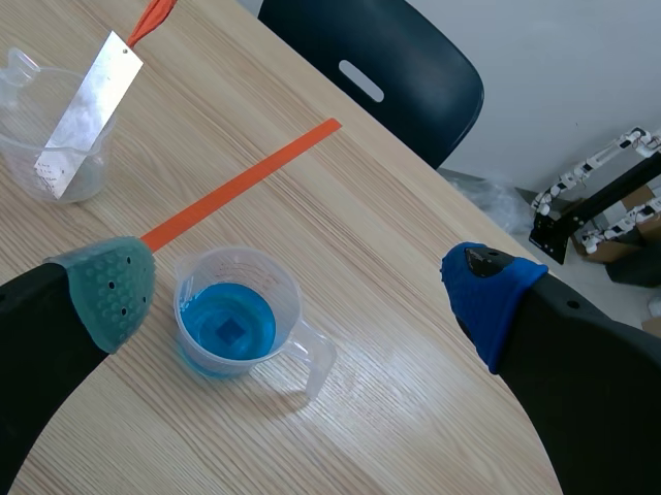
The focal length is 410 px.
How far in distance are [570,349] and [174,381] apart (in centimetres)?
32.6

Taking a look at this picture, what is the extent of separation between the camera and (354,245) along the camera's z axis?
1.567ft

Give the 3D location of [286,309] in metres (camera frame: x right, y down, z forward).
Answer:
(-0.041, 0.053, 0.335)

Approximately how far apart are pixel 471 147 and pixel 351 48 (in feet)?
3.356

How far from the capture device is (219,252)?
0.309 metres

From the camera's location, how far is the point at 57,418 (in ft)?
0.951

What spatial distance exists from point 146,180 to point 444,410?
0.389 meters

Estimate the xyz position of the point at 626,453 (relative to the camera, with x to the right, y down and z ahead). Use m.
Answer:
(0.047, 0.034, 0.065)

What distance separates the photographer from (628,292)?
2.053 meters

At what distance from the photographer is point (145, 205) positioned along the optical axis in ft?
1.311

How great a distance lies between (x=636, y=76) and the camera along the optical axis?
4.431 ft

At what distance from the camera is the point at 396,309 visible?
0.455 meters

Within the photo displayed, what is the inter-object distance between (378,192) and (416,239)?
81 millimetres

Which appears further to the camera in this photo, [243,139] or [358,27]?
[358,27]

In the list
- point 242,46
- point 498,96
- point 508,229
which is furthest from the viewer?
point 508,229

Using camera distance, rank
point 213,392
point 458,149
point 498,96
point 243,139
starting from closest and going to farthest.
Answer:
point 213,392, point 243,139, point 498,96, point 458,149

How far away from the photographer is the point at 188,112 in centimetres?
48.1

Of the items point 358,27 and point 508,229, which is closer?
point 358,27

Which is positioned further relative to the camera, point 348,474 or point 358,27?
point 358,27

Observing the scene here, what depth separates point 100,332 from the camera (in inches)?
3.78

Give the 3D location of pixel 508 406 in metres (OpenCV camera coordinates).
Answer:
(0.193, 0.181, 0.450)

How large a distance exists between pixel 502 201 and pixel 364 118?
55.81 inches

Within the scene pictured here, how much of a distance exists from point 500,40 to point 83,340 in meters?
1.429
